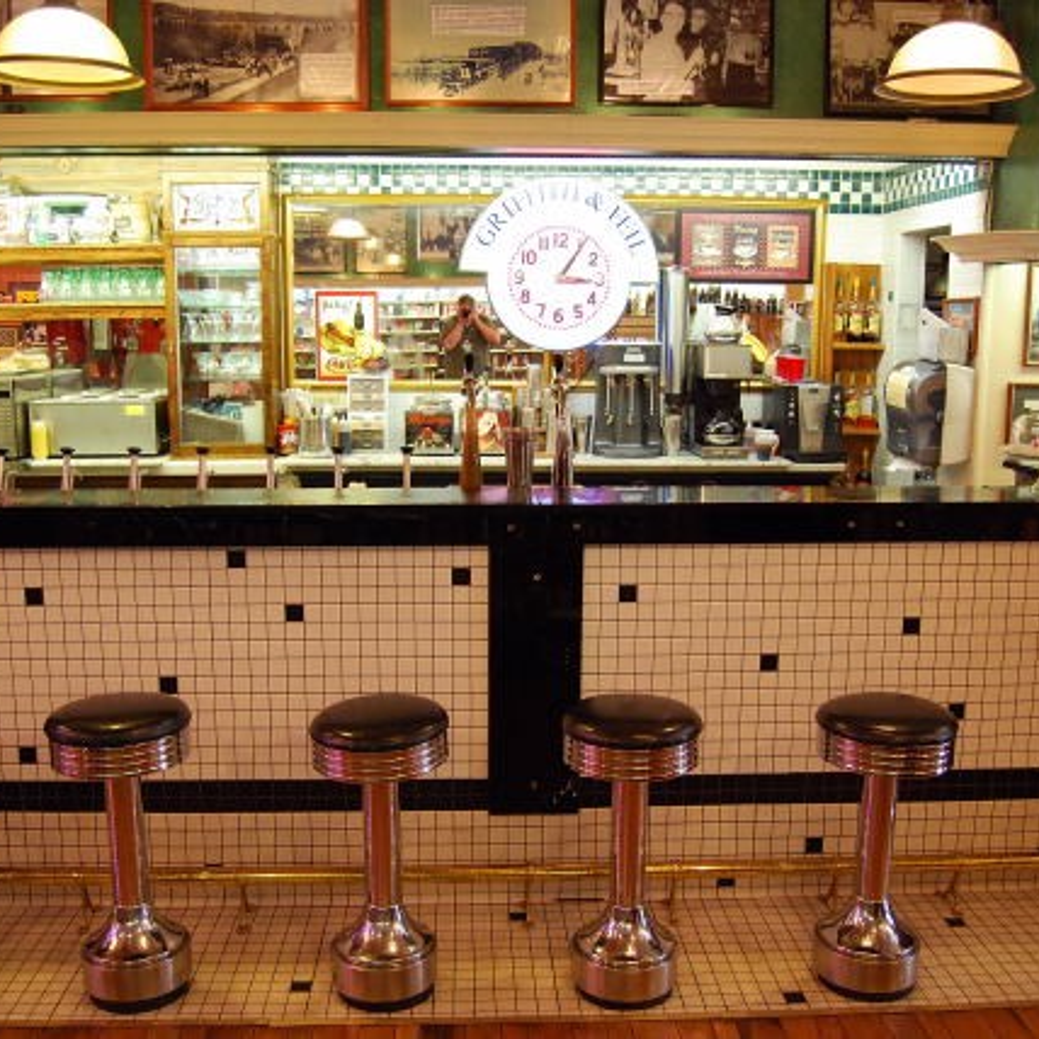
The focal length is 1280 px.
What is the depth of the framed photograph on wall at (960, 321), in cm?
673.8
